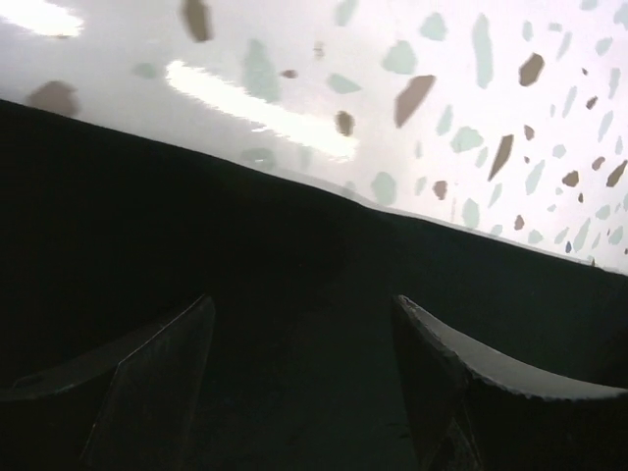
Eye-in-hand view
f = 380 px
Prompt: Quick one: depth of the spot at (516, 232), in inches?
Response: 9.4 in.

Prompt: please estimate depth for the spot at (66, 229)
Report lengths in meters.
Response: 0.119 m.

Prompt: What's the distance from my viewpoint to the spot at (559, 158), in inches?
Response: 9.3 in.

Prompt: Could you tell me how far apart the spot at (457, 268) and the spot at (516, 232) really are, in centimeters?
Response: 5.5 cm.

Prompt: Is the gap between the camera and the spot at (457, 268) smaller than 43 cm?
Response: Yes.

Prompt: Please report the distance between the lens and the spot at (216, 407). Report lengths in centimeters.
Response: 16.5 cm.

